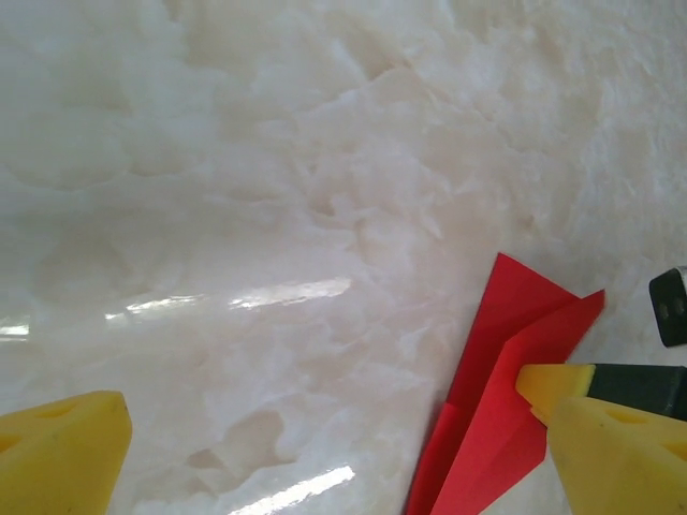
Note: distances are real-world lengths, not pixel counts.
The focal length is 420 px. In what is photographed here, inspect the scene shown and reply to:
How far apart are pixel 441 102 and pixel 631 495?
21.4cm

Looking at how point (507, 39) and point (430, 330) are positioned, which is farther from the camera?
point (507, 39)

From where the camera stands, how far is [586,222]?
1.024 feet

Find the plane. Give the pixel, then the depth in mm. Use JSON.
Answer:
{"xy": [494, 408], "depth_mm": 234}

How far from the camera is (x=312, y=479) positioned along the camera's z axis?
0.618 feet

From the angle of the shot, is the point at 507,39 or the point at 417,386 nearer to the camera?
the point at 417,386

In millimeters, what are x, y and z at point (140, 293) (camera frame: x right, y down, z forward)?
(-73, 12, 156)

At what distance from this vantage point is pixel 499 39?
27.0 centimetres

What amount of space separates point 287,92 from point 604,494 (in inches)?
7.04

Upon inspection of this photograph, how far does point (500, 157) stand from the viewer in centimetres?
26.4

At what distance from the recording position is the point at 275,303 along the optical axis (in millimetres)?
183

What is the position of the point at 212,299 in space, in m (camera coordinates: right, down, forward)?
(-0.050, 0.016, 0.169)

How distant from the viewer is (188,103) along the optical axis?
0.17 metres

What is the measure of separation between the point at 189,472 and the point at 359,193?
141mm

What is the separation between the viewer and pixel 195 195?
0.17 m

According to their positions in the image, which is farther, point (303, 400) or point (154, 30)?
point (303, 400)

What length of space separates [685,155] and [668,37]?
0.375 ft

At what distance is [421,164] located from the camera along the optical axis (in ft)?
0.75
